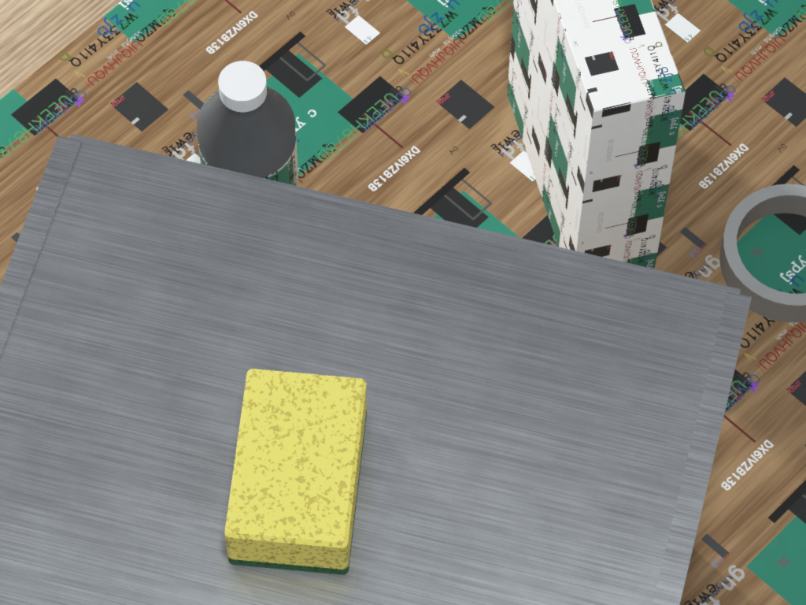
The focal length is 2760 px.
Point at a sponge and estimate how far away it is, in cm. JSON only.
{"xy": [297, 472], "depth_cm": 138.6}
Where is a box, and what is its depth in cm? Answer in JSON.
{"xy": [597, 120], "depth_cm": 167.7}
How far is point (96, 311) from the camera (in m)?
1.472
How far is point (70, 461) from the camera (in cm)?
142.9
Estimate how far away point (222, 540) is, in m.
1.409
